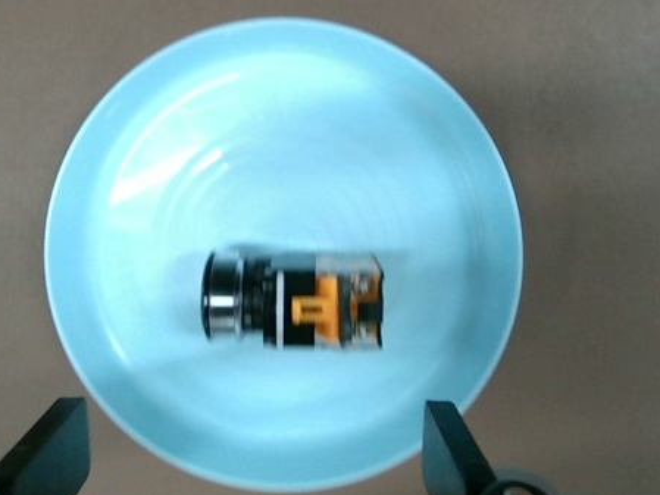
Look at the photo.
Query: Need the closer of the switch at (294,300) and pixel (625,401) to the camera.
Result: the switch at (294,300)
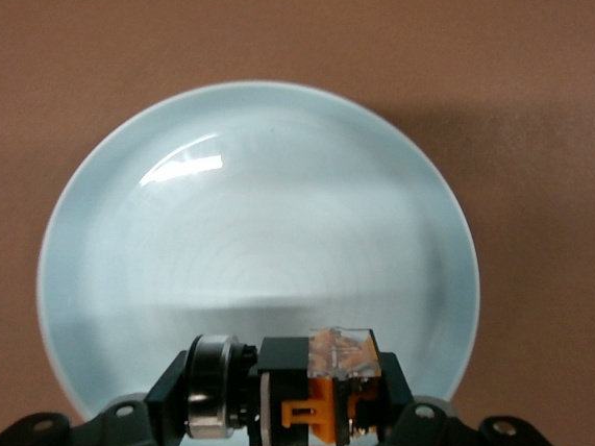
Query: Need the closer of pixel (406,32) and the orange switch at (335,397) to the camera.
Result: the orange switch at (335,397)
